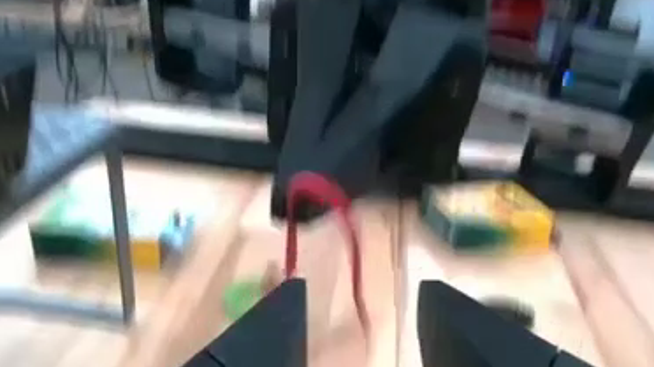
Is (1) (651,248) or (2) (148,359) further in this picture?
(1) (651,248)

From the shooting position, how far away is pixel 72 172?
0.891 ft

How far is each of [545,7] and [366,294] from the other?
3722mm

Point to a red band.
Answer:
(317, 188)

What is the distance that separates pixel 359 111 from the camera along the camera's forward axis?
16.4cm

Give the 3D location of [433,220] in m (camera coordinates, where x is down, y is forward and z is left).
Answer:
(0.034, 0.517, -0.096)

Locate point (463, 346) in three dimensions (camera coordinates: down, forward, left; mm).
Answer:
(23, 80, -19)

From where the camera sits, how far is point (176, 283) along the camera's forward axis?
0.41 metres

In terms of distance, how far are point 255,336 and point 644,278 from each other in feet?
1.59

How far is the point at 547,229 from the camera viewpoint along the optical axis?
50.1cm

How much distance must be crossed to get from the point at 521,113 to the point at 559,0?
3.88 m

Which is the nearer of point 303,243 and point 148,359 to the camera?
point 148,359

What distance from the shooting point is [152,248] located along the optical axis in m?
0.42

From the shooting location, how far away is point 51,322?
1.181 ft

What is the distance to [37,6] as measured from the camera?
5.997ft

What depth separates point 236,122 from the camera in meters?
0.72

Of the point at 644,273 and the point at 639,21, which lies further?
the point at 639,21

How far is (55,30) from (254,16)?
183.2 cm
